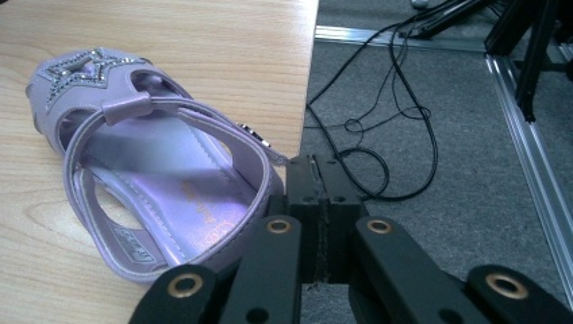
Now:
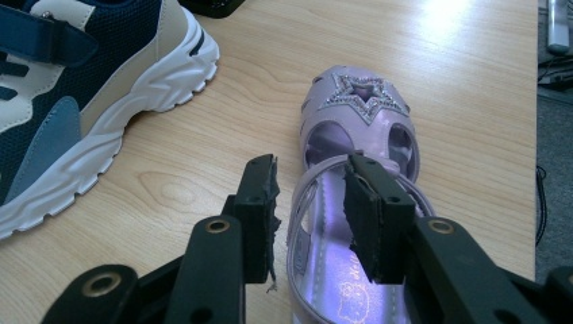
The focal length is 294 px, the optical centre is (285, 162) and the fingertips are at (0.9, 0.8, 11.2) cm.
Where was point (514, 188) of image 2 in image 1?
[286, 105]
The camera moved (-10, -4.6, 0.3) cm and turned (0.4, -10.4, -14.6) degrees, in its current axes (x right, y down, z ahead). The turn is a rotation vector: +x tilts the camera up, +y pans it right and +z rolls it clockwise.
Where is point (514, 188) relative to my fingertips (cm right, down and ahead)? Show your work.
In image 1: (286, 105)
Lens distortion: small
With the camera's turn undone = (286, 105) rotated by (-0.4, 10.4, 14.6) degrees = (354, 115)
Disparity in x = 354 − 514 = -160 px
Pixels from centre = 354 − 285 = 69 px
Depth = (focal length × move right − pixels from centre × move ahead) ÷ disparity = (294 × (-10) − 69 × 0.3) ÷ (-160) = (-2940 − 20.7) ÷ (-160) = -2960.7 ÷ (-160) = 18.5 cm
Right of the camera ≈ 14.6 cm
Down from the camera ≈ 1.7 cm
From the fingertips = (right, down, depth) − fingertips = (14.6, 1.7, 18.5) − (0.9, 0.8, 11.2) = (13.7, 0.9, 7.3) cm
Is that point where the fingertips would close? no
